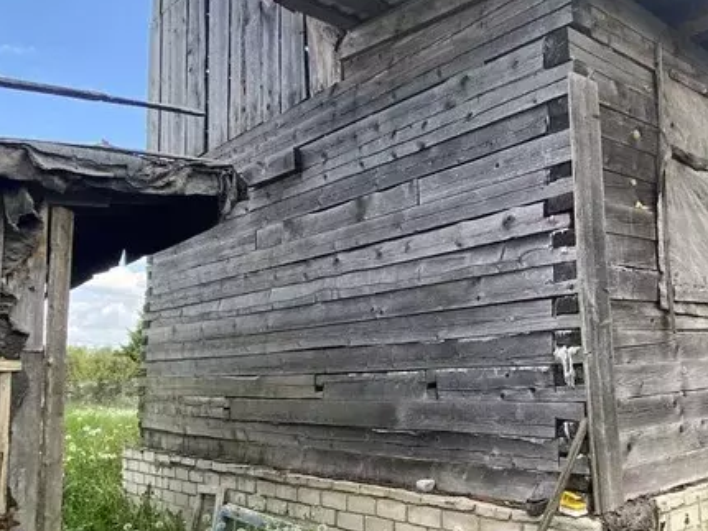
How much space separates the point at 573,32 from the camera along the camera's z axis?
4.24m

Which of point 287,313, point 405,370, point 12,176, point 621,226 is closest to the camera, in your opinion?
point 12,176

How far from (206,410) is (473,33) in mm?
4568

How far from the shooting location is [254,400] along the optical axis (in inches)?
267

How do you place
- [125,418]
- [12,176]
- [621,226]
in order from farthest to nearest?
[125,418]
[621,226]
[12,176]

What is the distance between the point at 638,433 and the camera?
412 cm

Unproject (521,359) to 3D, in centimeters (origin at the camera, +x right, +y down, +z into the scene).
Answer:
(105, 58, 429)

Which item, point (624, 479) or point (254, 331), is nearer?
point (624, 479)

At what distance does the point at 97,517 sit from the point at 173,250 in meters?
2.82

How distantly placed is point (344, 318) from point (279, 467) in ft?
4.98

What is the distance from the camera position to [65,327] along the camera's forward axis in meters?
3.97

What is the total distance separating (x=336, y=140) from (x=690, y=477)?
380 centimetres

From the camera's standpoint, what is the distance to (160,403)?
8.43 m

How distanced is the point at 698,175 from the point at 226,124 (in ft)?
16.1

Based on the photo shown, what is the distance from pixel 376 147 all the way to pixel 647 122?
2079 mm

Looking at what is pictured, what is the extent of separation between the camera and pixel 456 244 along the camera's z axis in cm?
481

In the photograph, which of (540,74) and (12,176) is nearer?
(12,176)

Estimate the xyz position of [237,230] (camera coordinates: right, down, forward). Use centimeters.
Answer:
(-100, -32, 730)

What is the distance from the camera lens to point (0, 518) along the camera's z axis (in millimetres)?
3560

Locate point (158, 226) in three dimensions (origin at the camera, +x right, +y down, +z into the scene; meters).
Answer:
(-1.07, -0.23, 4.63)

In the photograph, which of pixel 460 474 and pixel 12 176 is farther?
pixel 460 474

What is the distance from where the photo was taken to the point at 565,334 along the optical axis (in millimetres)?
4012

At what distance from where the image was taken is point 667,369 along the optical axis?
4.37 m
